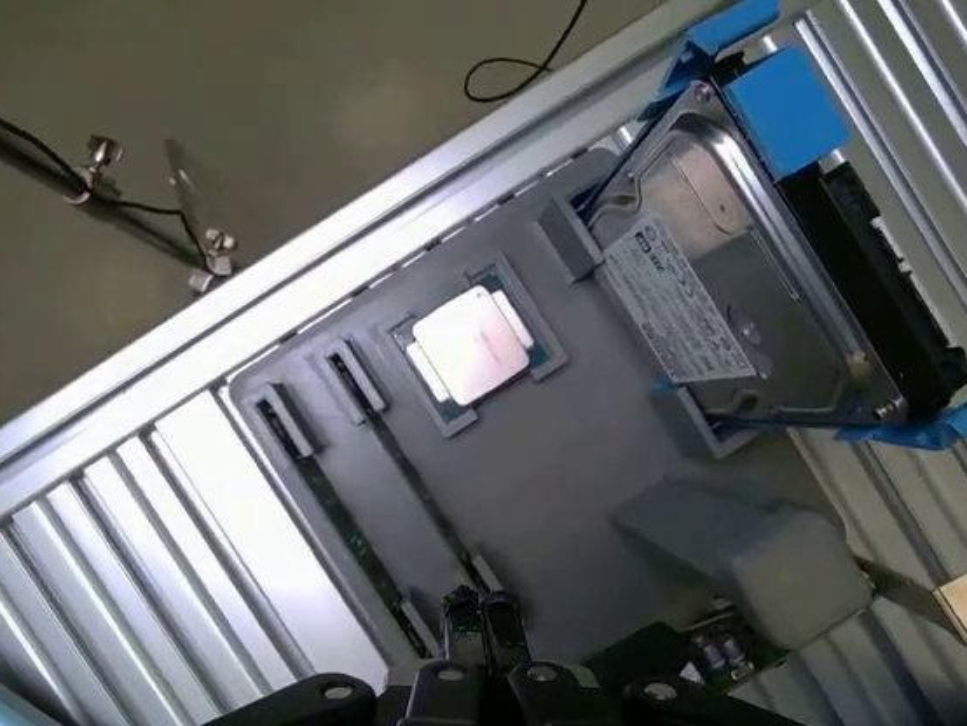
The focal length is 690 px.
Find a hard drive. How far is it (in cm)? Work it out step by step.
Location: (714, 269)
Endpoints: (621, 165), (887, 423)
Size in the image = √((887 − 621)² + (423 − 165)²) = 371 px
Actual size ≈ 11.1 cm
Depth = focal length × actual size / size in the image = 690 × 11.1 / 371 = 20.6 cm
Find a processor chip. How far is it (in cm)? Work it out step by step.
Location: (470, 348)
Endpoints: (423, 374), (517, 318)
Size in the image = √((517 − 423)² + (374 − 318)²) = 109 px
Actual size ≈ 4.8 cm
Depth = focal length × actual size / size in the image = 690 × 4.8 / 109 = 30.4 cm
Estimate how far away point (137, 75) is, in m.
1.17
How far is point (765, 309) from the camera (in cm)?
18.7
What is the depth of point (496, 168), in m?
0.32
